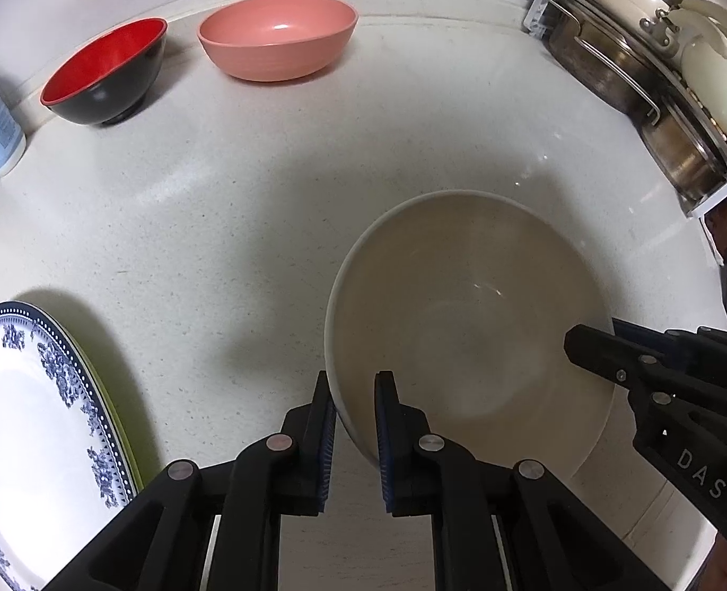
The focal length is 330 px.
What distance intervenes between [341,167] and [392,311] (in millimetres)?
98

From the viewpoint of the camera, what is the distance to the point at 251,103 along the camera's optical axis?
0.202 metres

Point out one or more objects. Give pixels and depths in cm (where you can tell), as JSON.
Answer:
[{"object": "blue-patterned white plate", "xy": [26, 442]}, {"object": "pink bowl", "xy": [278, 36], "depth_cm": 21.5}, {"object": "red-and-black bowl", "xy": [106, 74]}, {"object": "large beige bowl", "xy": [466, 320], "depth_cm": 15.9}]

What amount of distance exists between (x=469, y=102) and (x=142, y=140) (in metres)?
0.266

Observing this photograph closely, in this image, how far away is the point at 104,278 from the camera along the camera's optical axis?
145 millimetres

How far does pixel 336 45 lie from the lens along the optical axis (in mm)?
184

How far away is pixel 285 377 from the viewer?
0.145 meters

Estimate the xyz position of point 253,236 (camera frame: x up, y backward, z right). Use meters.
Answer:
(0.032, -0.166, -0.059)

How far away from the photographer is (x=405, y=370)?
15.0 cm

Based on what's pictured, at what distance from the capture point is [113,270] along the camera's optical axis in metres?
0.148

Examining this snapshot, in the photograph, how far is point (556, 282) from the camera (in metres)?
0.135

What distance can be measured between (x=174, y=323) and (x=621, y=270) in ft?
1.007

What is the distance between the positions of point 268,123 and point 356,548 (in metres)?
0.258

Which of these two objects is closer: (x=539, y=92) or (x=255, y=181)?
(x=255, y=181)

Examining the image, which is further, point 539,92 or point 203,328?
point 539,92

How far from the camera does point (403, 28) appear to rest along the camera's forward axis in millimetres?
277

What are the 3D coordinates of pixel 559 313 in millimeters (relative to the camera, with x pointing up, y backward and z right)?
(-8, -136, 94)
